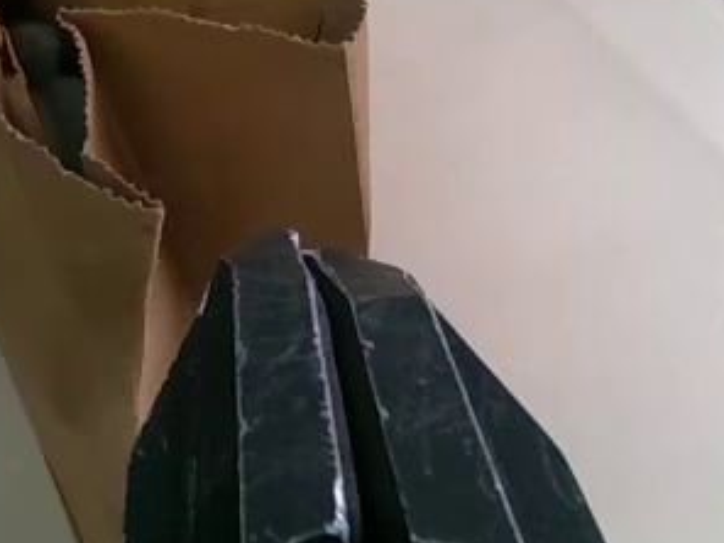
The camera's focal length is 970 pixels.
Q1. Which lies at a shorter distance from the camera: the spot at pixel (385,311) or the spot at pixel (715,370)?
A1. spot at pixel (385,311)

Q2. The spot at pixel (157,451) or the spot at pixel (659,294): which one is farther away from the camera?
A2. spot at pixel (659,294)

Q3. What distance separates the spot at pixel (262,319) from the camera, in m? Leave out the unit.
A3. 0.074

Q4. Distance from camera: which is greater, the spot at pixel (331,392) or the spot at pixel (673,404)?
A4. spot at pixel (673,404)

